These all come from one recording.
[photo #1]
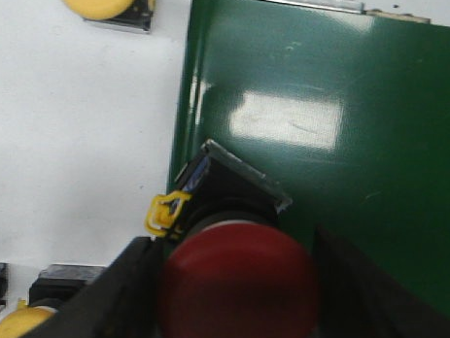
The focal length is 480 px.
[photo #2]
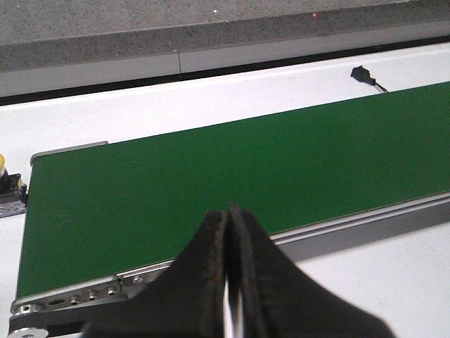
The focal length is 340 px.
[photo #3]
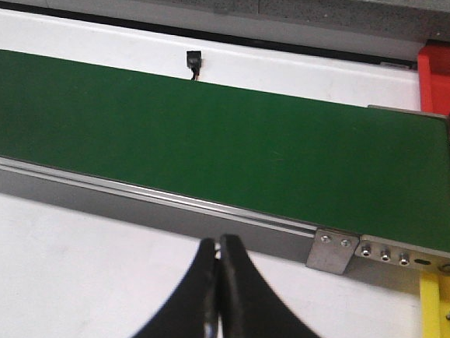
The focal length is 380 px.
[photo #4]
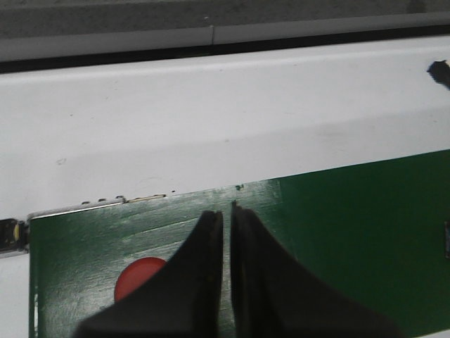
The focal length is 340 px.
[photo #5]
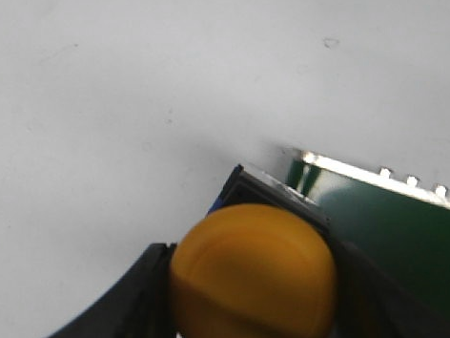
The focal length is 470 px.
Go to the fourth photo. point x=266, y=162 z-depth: 38.5 centimetres
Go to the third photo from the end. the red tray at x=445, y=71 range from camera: 51.7 centimetres
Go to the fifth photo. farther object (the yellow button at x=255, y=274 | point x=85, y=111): point x=85, y=111
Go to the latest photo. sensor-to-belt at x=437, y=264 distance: 21.7 centimetres
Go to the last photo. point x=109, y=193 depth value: 28.8 centimetres
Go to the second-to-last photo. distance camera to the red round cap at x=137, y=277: 26.4 centimetres
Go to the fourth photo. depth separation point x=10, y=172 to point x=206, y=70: 6.6 centimetres
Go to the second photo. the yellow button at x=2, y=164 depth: 35.4 centimetres
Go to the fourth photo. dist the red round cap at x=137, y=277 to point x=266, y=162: 18.5 centimetres
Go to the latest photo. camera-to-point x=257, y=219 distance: 11.1 centimetres
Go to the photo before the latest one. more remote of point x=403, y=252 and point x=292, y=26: point x=292, y=26
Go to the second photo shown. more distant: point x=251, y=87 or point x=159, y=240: point x=251, y=87
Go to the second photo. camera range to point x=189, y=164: 35.7 centimetres
